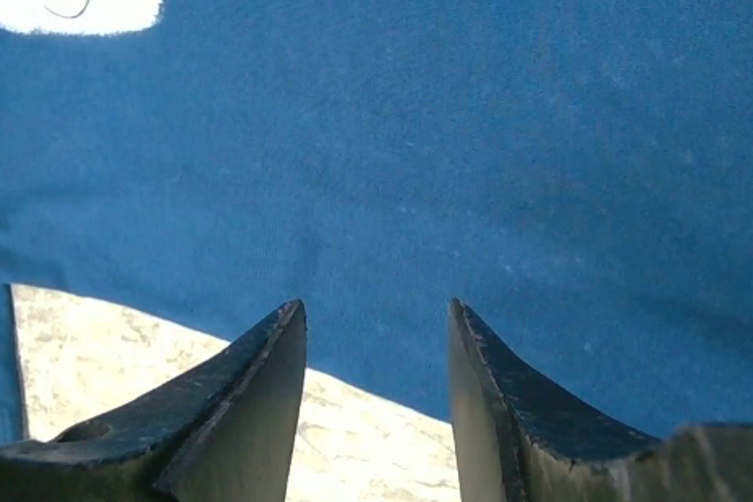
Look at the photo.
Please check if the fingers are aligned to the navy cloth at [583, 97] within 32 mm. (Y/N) N
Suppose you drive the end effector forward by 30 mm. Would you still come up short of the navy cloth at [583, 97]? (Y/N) Y
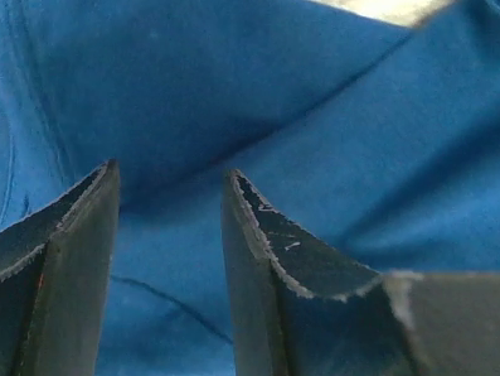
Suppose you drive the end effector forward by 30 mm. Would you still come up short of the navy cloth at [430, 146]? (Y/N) N
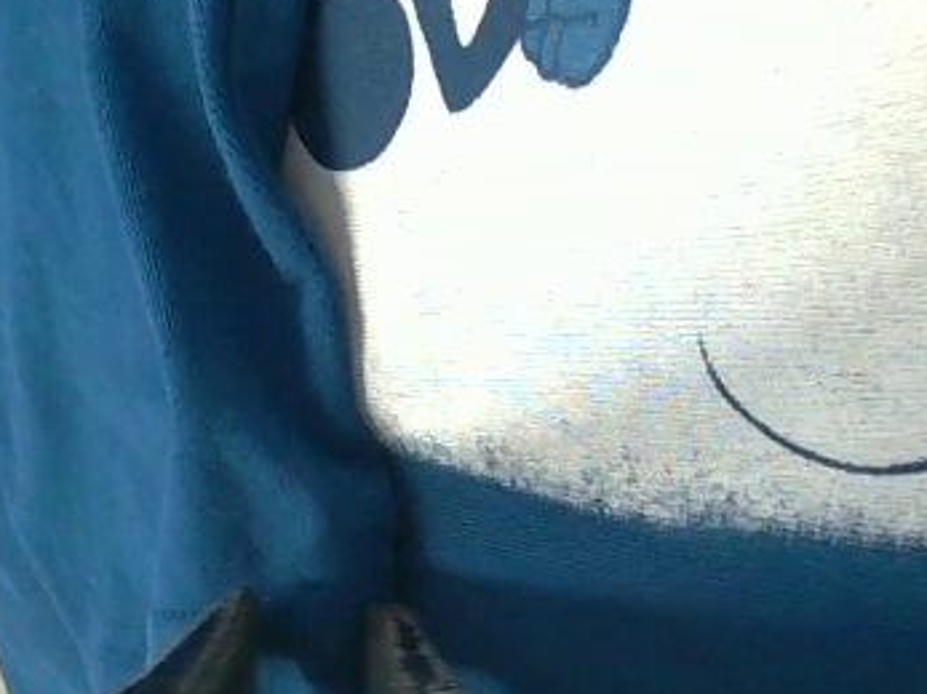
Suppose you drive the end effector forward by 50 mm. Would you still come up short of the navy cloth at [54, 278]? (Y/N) Y
